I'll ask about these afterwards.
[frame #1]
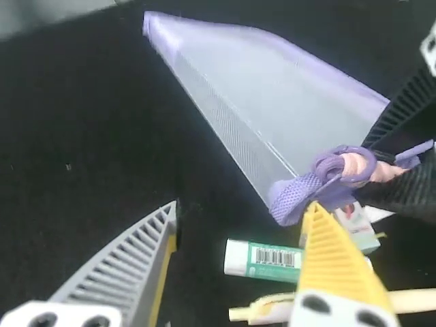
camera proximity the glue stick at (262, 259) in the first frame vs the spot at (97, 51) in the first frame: the glue stick at (262, 259) in the first frame
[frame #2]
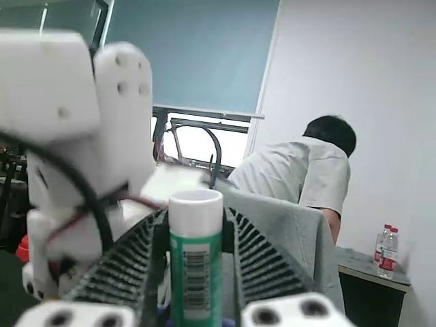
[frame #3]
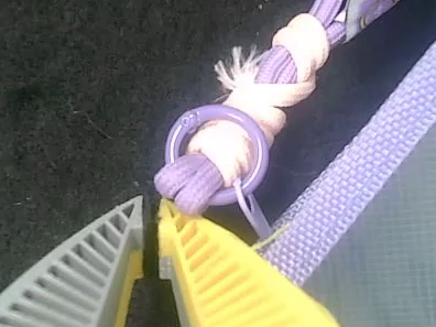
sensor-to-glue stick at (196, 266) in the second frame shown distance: 118 mm
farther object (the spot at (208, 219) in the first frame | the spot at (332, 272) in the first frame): the spot at (208, 219) in the first frame
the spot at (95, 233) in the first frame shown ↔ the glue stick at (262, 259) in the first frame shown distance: 121 mm
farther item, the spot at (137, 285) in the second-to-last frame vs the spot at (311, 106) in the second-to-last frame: the spot at (311, 106) in the second-to-last frame
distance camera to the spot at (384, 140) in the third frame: 126 mm
